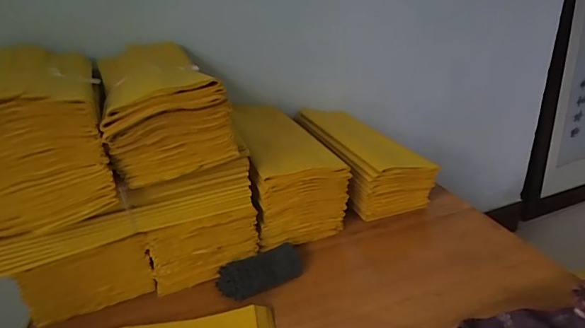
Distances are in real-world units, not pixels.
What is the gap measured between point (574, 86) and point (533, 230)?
0.519 meters

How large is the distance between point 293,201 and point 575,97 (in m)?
1.256

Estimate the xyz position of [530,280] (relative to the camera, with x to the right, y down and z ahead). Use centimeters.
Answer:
(30.1, 14.8, 49.9)

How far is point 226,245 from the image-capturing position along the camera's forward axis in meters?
0.536

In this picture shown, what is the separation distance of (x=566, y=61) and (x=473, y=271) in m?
1.041

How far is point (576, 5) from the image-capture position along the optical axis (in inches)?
45.53

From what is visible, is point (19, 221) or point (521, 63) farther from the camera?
point (521, 63)

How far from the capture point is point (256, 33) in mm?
527

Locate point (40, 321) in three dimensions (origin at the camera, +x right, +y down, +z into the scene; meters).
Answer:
(-0.302, 0.189, 0.472)

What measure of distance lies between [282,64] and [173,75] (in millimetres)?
163

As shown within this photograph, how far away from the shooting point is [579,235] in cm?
154.1

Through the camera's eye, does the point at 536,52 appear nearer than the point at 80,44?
No

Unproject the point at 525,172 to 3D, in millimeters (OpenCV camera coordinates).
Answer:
(786, 30, 1328)

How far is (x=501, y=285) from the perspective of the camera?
500mm

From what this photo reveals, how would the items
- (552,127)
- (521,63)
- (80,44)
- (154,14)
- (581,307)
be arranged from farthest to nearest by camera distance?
1. (552,127)
2. (521,63)
3. (80,44)
4. (154,14)
5. (581,307)

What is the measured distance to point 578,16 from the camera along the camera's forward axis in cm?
117.8

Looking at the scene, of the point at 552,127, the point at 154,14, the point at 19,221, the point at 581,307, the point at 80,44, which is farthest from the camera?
the point at 552,127

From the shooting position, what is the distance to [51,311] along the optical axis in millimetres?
472

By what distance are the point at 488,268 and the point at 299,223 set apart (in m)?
0.264

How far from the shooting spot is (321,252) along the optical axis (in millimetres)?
576

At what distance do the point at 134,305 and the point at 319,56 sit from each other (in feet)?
1.334

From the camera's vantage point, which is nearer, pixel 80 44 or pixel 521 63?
pixel 80 44

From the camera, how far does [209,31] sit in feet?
2.036
